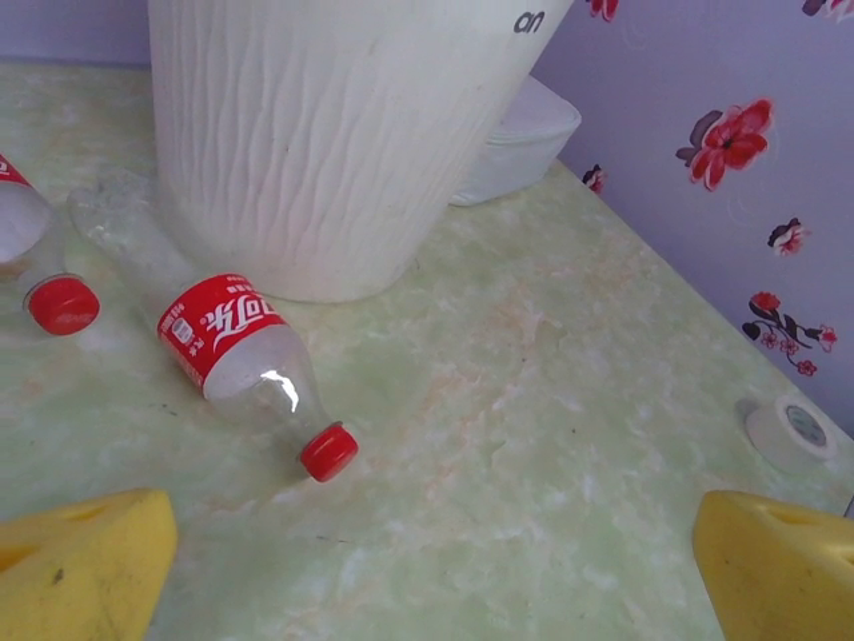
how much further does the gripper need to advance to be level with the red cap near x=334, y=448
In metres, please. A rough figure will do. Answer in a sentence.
To be level with the red cap near x=334, y=448, the gripper must still advance 0.14 metres.

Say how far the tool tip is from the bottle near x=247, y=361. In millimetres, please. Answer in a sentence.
The bottle near x=247, y=361 is located 216 millimetres from the end effector's fingertips.

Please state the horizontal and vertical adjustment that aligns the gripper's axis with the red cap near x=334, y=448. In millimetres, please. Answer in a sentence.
To center the red cap near x=334, y=448 on the tool axis, the gripper moves 54 millimetres left and 124 millimetres down.

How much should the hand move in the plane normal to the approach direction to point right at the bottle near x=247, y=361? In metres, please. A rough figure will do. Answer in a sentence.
In the gripper's own frame, pointing the fingers straight at the bottle near x=247, y=361 calls for a shift of 0.10 metres left and 0.09 metres down.

